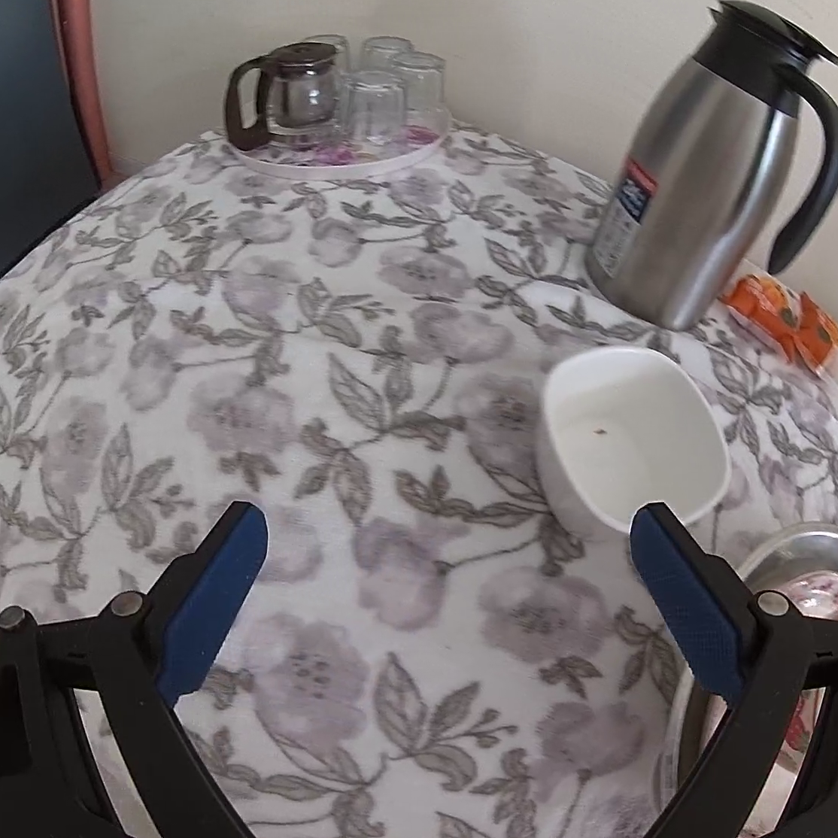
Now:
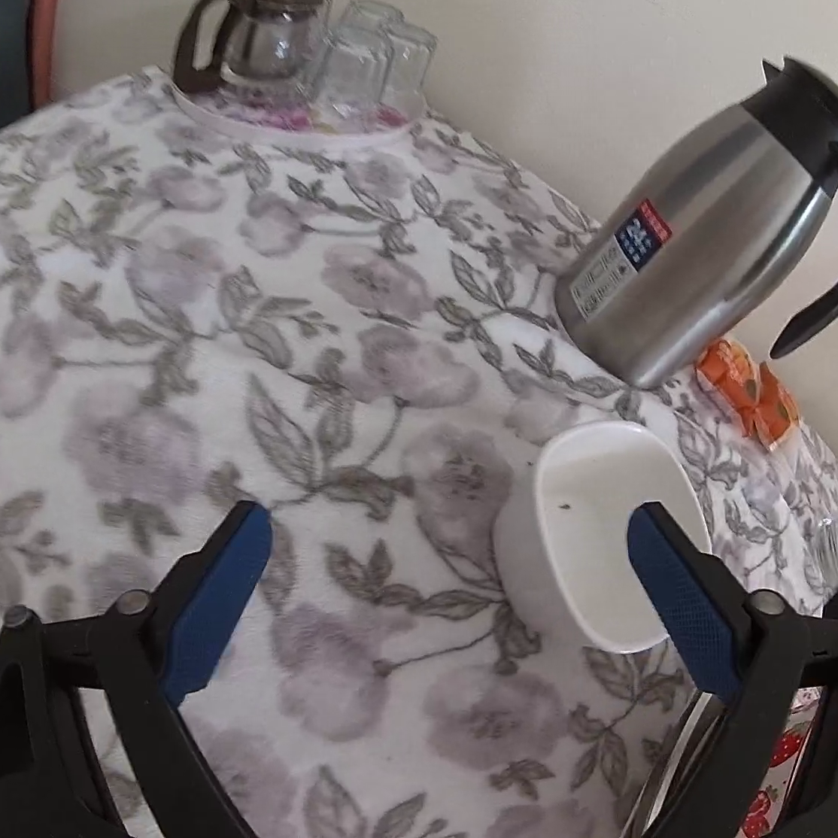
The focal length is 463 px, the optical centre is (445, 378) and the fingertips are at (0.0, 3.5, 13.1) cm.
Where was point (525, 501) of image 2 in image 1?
[544, 428]
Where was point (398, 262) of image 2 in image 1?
[441, 255]
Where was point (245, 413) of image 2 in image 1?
[328, 382]
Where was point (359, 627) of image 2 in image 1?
[423, 534]
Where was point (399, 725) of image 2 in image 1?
[456, 617]
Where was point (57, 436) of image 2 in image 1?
[182, 417]
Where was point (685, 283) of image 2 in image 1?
[686, 226]
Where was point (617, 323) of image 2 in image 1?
[637, 274]
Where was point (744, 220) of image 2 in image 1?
[723, 158]
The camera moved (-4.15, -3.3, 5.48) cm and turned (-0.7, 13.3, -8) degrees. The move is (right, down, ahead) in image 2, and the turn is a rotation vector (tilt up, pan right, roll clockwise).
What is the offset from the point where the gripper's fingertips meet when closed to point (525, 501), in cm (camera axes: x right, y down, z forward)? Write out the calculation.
In image 1: (544, 428)
Lens distortion: small
With the camera's turn undone = (544, 428) rotated by (0.7, -13.3, 8) degrees = (428, 427)
Shift in x = 428 − 525 = -97 px
Pixels from centre = 428 − 445 = -17 px
Depth = (focal length × move right − pixels from centre × move ahead) ÷ shift = (463 × (-4.15) − (-17) × 5.48) ÷ (-97) = (-1921.45 − (-93.16)) ÷ (-97) = -1828.29 ÷ (-97) = 18.8 cm
Right of the camera ≈ 3.4 cm
Down from the camera ≈ 5.2 cm
Offset = (right, down, depth) − fingertips = (3.4, 5.2, 18.8) − (0.0, 3.5, 13.1) = (3.4, 1.7, 5.7) cm
Would closing now pinch that exact spot? no
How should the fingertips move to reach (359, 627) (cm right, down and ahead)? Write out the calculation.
In image 1: (423, 534)
Lens distortion: too large to triangulate
Depth ≈ 17.9 cm
Right of the camera ≈ -3.7 cm
Down from the camera ≈ 10.9 cm
Offset = (right, down, depth) − fingertips = (-3.7, 10.9, 17.9) − (0.0, 3.5, 13.1) = (-3.7, 7.4, 4.8) cm
Would closing now pinch that exact spot? no
